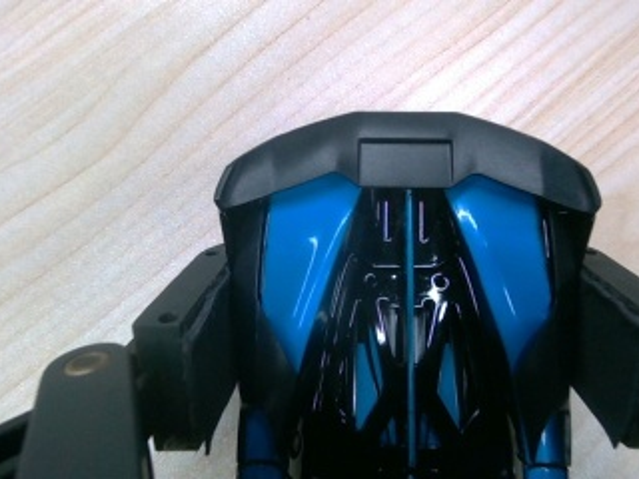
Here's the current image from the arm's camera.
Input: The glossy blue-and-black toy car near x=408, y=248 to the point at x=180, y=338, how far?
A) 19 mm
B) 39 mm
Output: B
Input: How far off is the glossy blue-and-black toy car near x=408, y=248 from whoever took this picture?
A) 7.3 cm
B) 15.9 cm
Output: A
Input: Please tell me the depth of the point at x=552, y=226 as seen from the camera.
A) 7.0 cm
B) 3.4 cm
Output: A
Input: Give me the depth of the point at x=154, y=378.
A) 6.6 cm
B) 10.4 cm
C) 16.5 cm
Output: A
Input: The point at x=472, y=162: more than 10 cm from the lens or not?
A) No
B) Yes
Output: A
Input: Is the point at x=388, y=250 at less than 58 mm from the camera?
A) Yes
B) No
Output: B
